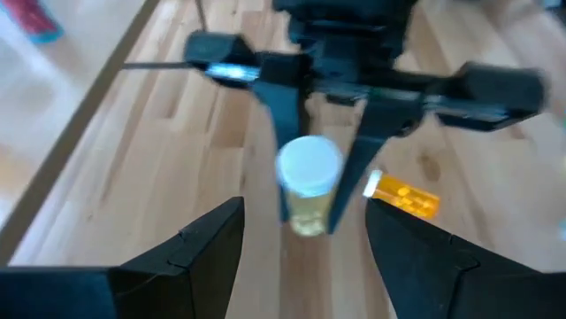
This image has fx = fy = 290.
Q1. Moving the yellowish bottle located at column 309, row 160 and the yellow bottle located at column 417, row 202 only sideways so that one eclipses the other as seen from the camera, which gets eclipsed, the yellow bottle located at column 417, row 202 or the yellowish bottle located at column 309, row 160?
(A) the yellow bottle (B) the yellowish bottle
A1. (A) the yellow bottle

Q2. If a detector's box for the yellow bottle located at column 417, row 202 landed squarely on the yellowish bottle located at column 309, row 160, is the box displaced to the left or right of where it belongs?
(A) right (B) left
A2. (B) left

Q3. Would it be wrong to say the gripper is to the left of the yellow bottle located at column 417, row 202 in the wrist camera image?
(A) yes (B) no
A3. (B) no

